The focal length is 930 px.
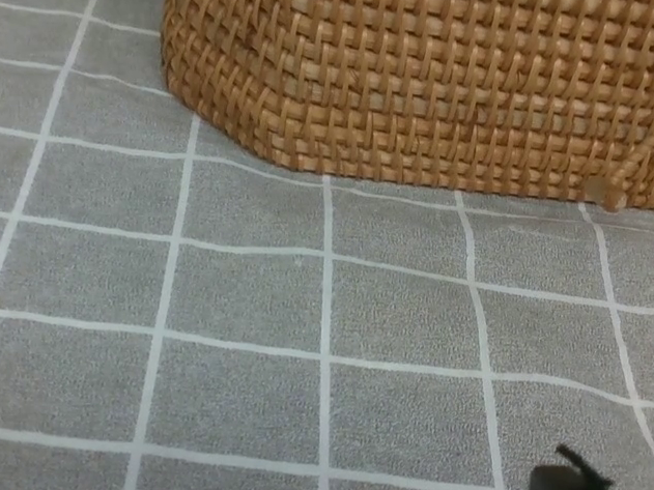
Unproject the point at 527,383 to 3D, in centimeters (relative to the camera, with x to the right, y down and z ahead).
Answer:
(6.1, 4.2, 28.3)

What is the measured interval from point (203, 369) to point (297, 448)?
3.6 centimetres

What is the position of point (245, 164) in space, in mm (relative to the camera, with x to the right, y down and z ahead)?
(-29, -29, 332)

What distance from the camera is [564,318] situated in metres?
0.307

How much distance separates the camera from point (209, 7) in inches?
12.64

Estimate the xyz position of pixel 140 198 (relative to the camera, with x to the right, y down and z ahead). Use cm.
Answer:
(-6.2, -1.5, 30.9)

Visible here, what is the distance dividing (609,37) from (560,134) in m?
0.037

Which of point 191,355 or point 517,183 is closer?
point 191,355

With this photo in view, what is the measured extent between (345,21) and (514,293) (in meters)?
0.104

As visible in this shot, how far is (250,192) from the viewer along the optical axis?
0.322 m

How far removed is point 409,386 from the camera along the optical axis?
272 millimetres

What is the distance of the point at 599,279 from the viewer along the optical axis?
0.325 m

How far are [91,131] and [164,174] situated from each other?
1.28 inches

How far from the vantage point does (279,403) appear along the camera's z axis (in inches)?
10.17

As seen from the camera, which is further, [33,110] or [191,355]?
[33,110]

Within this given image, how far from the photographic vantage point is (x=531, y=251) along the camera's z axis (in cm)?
32.9

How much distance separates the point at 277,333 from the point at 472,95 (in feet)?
0.351

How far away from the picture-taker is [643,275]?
1.088 ft

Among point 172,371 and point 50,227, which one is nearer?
point 172,371

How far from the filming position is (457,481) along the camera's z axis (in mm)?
252

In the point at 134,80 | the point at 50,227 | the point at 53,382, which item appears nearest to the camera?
the point at 53,382

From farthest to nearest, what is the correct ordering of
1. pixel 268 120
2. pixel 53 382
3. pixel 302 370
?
pixel 268 120 → pixel 302 370 → pixel 53 382

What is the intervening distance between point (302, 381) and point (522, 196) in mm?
128
